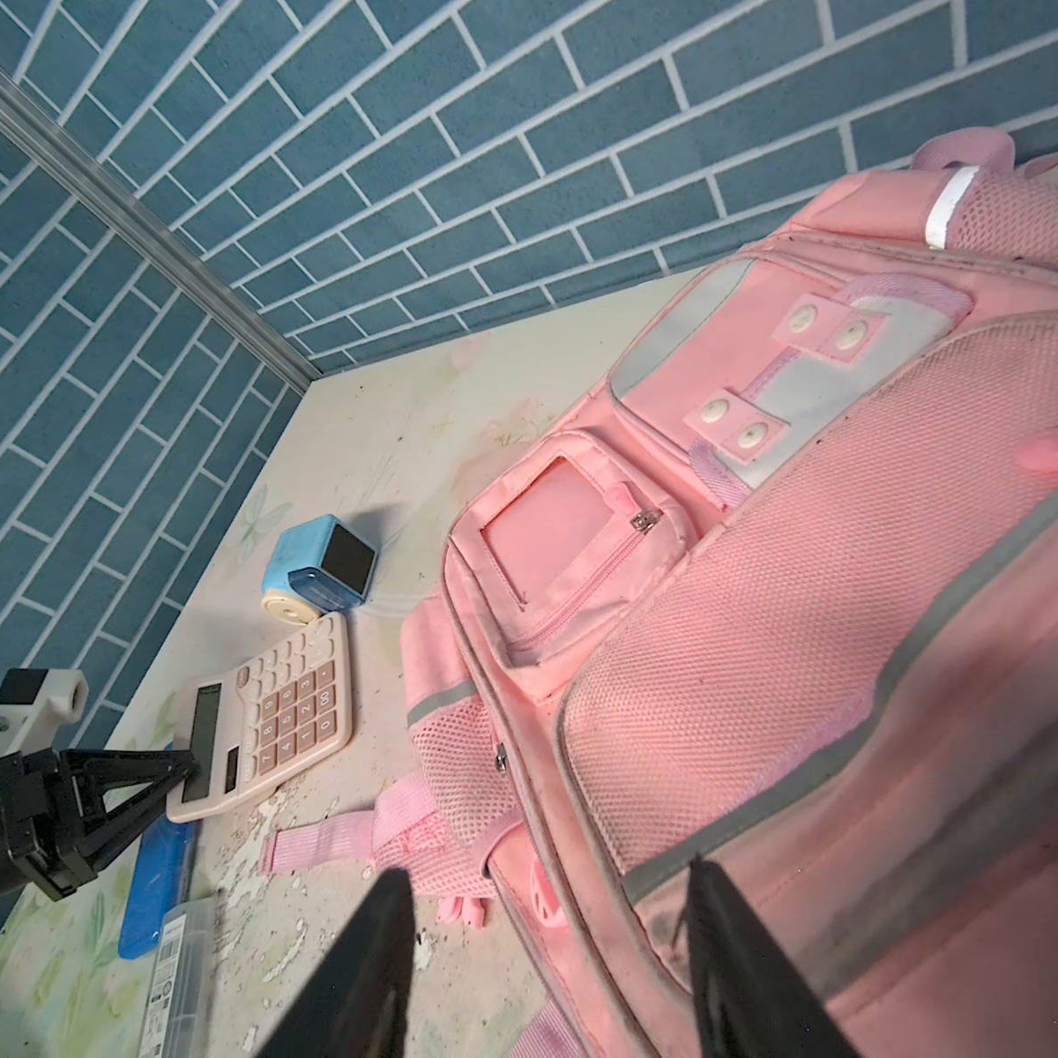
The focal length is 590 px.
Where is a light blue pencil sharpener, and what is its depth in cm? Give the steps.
Location: (323, 560)
Edges: (302, 623), (337, 518)
Apparent size = √((337 - 302)² + (623 - 518)²) = 111 px
Actual size ≈ 9.1 cm
Depth = focal length · actual size / apparent size = 590 · 9.1 / 111 = 48.4 cm
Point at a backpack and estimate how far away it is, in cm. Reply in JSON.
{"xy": [898, 614], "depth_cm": 17.2}
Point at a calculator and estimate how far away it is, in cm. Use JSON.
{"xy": [264, 718], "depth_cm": 46.5}
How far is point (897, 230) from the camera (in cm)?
29.0
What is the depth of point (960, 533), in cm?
17.4
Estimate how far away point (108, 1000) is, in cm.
43.9
